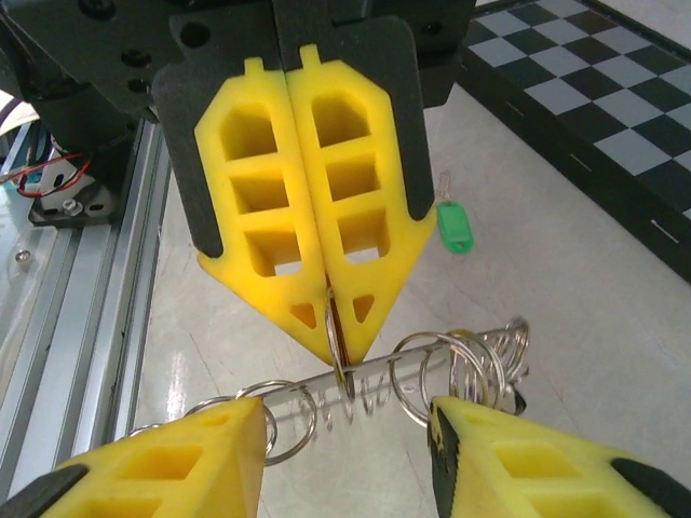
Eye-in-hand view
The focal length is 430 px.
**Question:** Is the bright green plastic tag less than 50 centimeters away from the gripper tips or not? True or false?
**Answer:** True

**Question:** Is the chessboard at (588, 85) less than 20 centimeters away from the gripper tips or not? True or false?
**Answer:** False

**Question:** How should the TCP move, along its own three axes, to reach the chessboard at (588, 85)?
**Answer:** Right: 21.4 centimeters, up: 4.7 centimeters and forward: 33.0 centimeters

